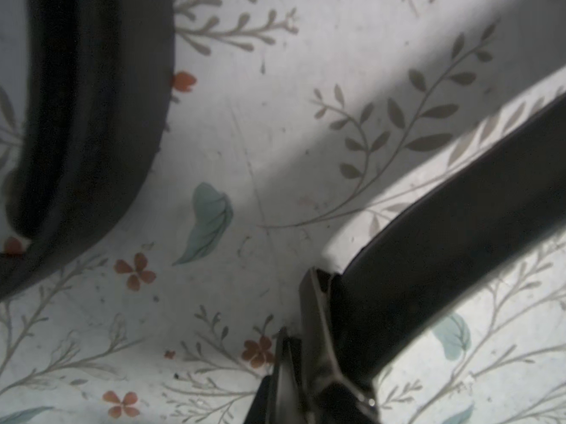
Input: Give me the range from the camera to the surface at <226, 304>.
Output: approximately 9.9 centimetres
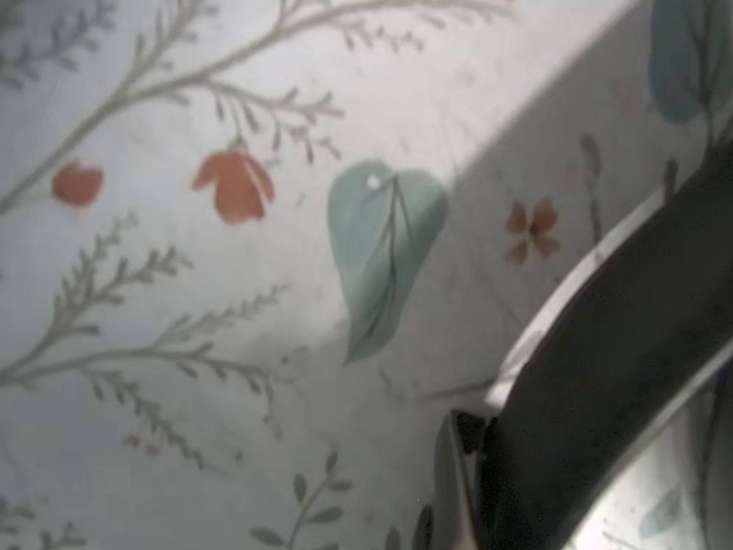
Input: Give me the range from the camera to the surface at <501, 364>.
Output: approximately 8.6 centimetres
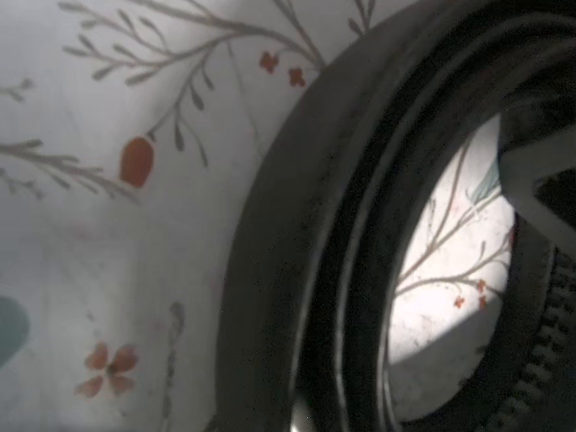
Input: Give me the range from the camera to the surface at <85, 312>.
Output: approximately 8.7 centimetres
